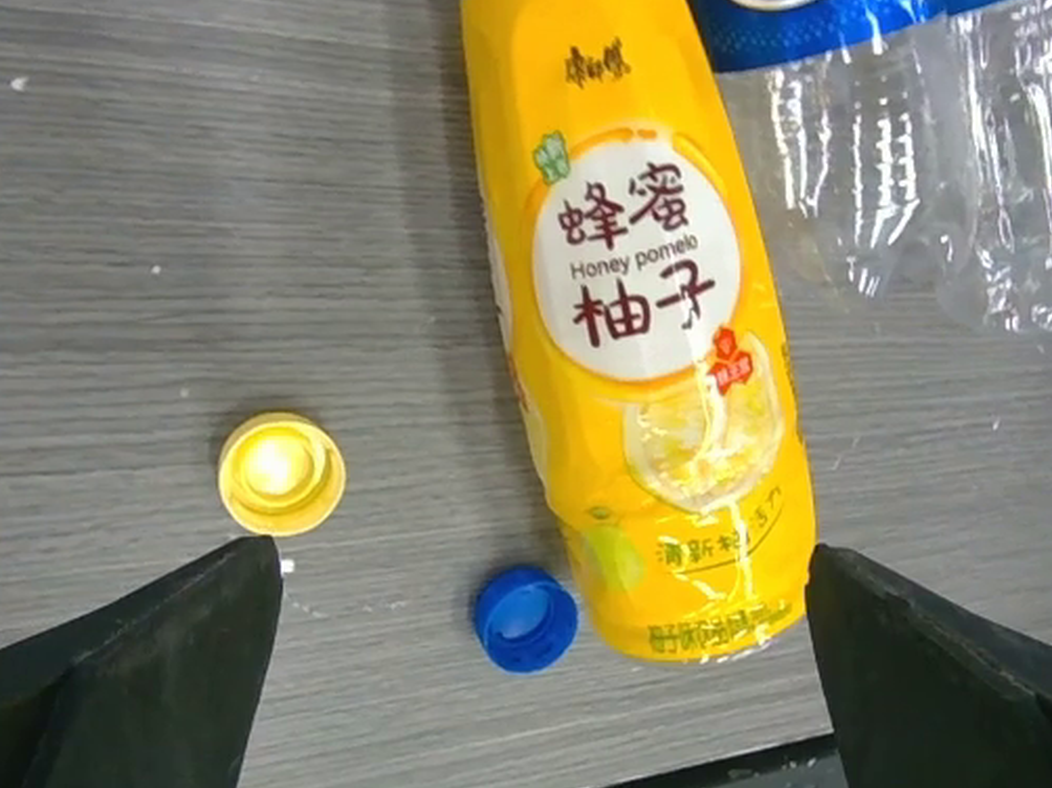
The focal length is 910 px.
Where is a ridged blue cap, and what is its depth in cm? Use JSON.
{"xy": [527, 617], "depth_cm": 28.0}
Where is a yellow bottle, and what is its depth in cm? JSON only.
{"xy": [642, 298], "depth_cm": 20.3}
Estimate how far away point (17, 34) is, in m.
0.185
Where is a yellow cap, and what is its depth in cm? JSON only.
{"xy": [279, 472], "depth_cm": 23.2}
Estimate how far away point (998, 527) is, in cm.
36.9
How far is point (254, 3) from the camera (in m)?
0.201
